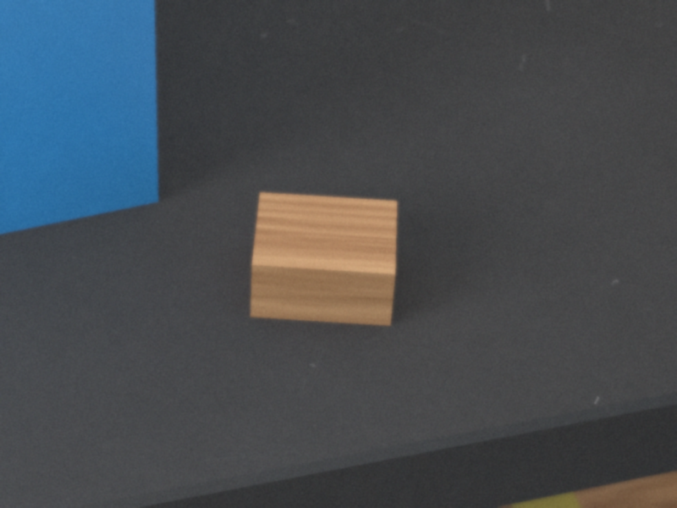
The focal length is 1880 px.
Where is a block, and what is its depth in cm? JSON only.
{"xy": [324, 259], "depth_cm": 46.4}
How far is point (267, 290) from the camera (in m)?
0.466
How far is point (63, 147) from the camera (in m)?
0.480
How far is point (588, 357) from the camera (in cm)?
46.7
